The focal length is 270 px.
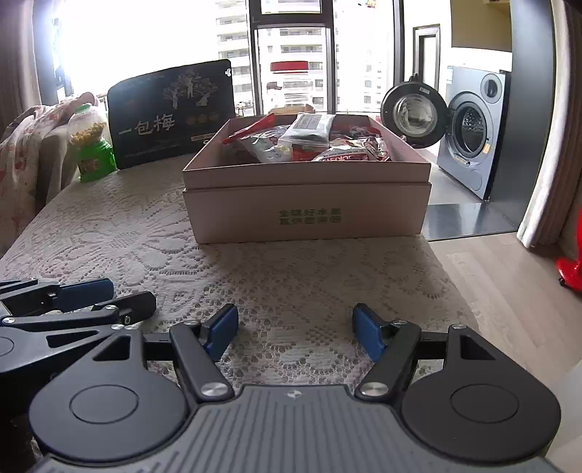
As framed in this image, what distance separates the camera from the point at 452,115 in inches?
59.64

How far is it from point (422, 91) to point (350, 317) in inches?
76.05

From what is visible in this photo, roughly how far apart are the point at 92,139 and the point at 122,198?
188 mm

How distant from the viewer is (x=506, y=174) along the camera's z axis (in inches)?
45.54

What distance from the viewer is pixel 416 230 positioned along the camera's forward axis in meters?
0.225

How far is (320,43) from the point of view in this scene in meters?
1.944

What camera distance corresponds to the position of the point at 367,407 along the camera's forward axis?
0.050 m

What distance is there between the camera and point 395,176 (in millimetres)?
195

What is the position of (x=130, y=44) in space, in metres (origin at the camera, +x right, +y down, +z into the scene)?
(-1.586, -1.964, 1.721)

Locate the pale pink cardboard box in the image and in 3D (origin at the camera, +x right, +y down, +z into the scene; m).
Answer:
[307,215], at (0.011, -0.025, 0.213)

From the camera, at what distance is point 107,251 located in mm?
226

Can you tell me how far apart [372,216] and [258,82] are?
7.999 ft

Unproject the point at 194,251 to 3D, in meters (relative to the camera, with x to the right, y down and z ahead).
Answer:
(-0.085, 0.004, 0.221)

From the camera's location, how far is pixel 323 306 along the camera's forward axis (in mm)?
171

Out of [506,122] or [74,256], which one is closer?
[74,256]

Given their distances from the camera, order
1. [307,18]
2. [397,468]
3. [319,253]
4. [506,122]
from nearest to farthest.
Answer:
[397,468] → [319,253] → [506,122] → [307,18]

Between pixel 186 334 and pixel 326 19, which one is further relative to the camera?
pixel 326 19

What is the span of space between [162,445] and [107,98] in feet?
1.767
